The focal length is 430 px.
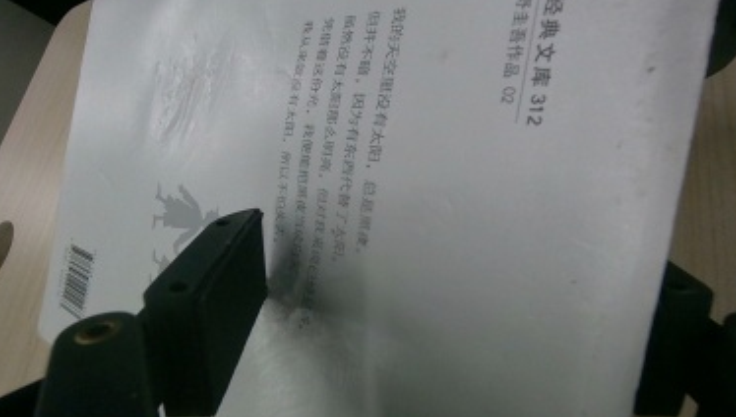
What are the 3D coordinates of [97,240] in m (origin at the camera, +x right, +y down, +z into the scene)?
(-0.102, 0.012, 0.159)

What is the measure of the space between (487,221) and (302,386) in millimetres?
51

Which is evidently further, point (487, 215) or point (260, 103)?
point (260, 103)

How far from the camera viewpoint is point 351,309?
0.081 meters

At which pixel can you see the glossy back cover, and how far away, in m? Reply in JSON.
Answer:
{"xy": [420, 217], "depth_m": 0.074}

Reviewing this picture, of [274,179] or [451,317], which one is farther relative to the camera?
[274,179]

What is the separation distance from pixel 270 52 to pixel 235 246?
0.157ft

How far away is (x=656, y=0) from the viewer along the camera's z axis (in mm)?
59

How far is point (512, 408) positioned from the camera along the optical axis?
6.5 cm

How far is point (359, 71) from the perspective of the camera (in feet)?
0.277

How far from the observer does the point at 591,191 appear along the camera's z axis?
6.1 cm

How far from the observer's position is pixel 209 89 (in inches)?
4.47

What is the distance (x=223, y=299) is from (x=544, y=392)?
0.053 meters

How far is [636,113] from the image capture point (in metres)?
0.059

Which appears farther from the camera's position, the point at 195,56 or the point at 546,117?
the point at 195,56

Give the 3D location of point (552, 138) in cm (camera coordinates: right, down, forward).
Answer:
(2.8, -1.1, 6.5)

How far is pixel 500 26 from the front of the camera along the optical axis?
2.79 inches
